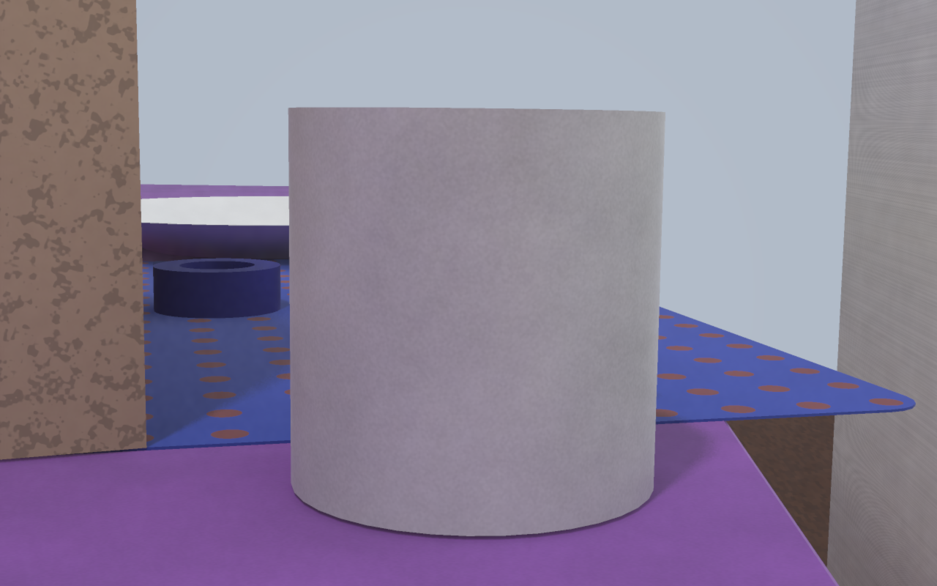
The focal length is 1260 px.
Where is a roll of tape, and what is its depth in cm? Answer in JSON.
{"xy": [217, 288], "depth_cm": 51.5}
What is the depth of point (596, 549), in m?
0.244
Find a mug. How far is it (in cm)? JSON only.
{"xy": [474, 315], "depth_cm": 24.2}
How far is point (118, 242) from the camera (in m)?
0.303
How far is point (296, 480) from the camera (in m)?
0.273
